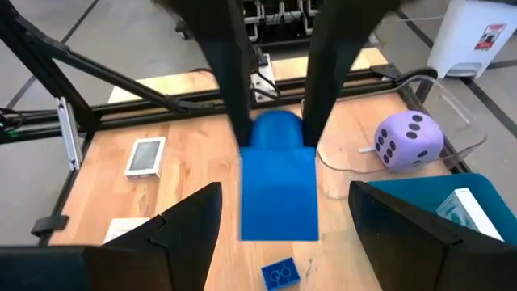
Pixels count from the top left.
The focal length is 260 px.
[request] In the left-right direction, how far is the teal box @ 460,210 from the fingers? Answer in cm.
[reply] About 27.0 cm right, I think.
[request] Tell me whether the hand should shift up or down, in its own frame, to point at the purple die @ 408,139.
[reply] Shift down.
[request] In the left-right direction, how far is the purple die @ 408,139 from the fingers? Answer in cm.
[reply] About 22.6 cm right, I think.
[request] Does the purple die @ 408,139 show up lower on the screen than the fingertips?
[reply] No.
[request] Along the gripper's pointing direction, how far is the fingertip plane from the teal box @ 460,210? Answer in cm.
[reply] Estimated 21.1 cm.
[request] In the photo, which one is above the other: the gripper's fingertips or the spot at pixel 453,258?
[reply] The gripper's fingertips appear above the spot at pixel 453,258 in the photo.
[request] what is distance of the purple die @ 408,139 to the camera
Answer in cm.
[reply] It's about 41.4 cm away.
